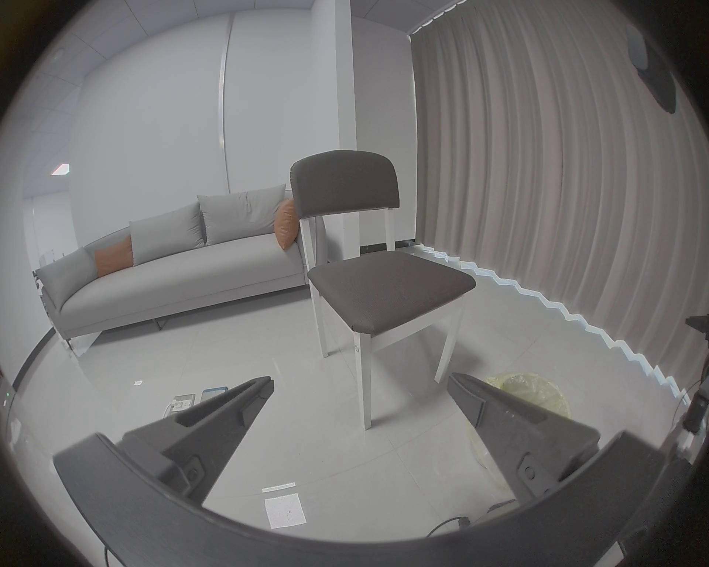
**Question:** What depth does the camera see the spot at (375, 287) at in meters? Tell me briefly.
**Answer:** From the lens, the spot at (375, 287) is about 0.453 m away.

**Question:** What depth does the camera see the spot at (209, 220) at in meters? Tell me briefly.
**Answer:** From the lens, the spot at (209, 220) is about 1.197 m away.

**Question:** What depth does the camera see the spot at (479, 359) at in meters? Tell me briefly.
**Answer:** From the lens, the spot at (479, 359) is about 0.737 m away.

